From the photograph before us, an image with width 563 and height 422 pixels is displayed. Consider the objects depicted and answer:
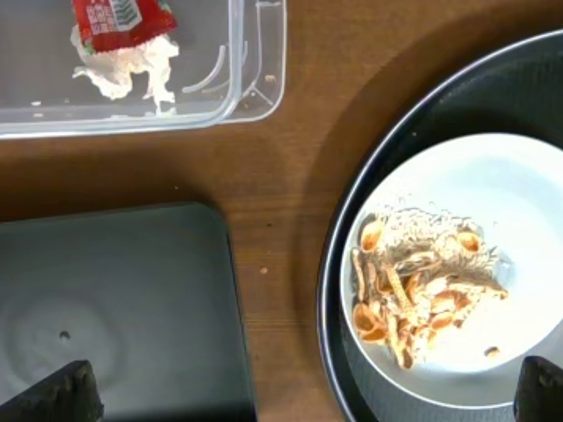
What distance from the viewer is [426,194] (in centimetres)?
32.9

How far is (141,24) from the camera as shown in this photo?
290 mm

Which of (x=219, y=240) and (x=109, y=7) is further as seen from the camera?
(x=219, y=240)

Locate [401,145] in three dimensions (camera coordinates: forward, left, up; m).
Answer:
(0.325, -0.078, 0.042)

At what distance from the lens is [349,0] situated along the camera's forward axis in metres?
0.318

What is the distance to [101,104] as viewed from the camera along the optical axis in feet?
1.096

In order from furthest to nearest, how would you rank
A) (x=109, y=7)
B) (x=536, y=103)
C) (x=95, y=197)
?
(x=95, y=197) > (x=536, y=103) > (x=109, y=7)

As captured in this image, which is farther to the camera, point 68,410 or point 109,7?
point 109,7

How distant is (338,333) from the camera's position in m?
0.347

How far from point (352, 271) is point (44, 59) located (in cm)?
23.9

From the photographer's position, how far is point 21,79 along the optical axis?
1.096 ft

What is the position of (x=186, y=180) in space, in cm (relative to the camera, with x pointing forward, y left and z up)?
(34.4, 6.2, 2.0)

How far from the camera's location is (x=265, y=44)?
1.060 feet

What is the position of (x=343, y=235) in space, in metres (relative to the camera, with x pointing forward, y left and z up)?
(0.328, -0.040, -0.016)

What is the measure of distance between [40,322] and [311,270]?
0.193 meters

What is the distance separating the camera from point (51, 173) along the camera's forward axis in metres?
0.348

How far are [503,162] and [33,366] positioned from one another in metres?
0.352

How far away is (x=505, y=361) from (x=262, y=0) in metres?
0.294

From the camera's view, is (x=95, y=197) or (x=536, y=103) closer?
(x=536, y=103)

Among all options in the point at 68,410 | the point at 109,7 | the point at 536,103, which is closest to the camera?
the point at 68,410

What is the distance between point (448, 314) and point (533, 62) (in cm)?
17.1

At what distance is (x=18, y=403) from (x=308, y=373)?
0.309m

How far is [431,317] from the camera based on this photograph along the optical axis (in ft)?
1.097
